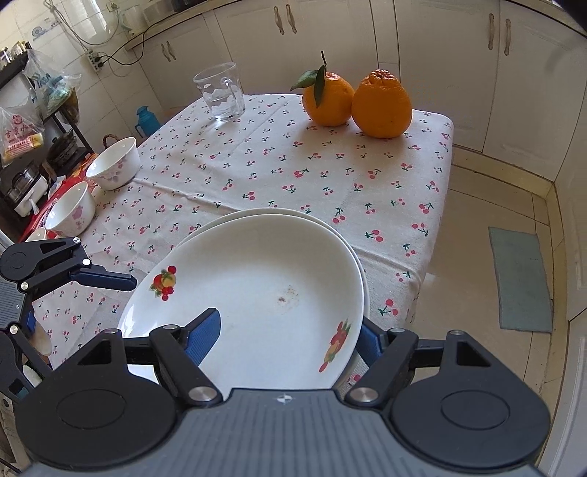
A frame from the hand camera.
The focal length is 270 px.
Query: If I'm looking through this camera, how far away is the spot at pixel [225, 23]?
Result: About 953mm from the camera.
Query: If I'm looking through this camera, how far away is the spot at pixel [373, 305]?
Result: About 209mm from the camera.
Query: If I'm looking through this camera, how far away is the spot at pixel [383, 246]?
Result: About 238mm from the camera.
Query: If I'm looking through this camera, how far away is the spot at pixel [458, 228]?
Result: About 831mm from the camera.
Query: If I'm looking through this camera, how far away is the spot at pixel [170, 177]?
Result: About 391mm from the camera.
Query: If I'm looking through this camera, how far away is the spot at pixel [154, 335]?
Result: About 86mm from the camera.
